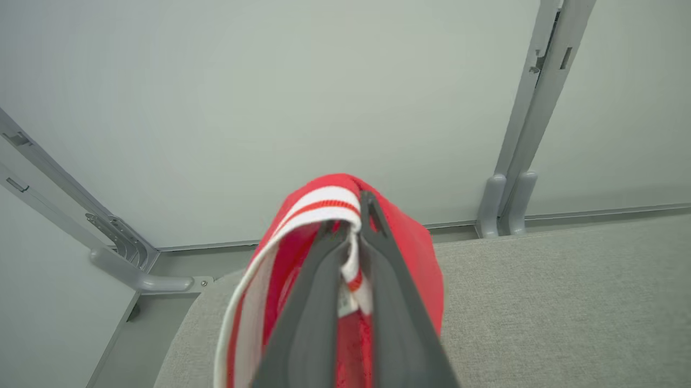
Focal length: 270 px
[request] From where this photo was taken, how far away is the point at column 373, row 91?
[reply] 44.1 centimeters
[request] From where this photo was taken, how far away is the point at column 486, row 314?
[reply] 27.1 centimeters
[request] From where this photo was taken, how far away is the point at column 480, row 331?
[reply] 25.8 centimeters
[request] From where this photo was taken, how far away is the point at column 308, row 83?
[reply] 43.3 centimeters
[request] From where this photo was taken, how far away is the point at column 177, row 255?
[reply] 79.6 centimeters
[request] From where this photo was taken, how far away is the point at column 396, row 101?
[reply] 45.2 centimeters
[request] What's the camera's distance to the point at column 223, row 192?
[reply] 60.6 centimeters
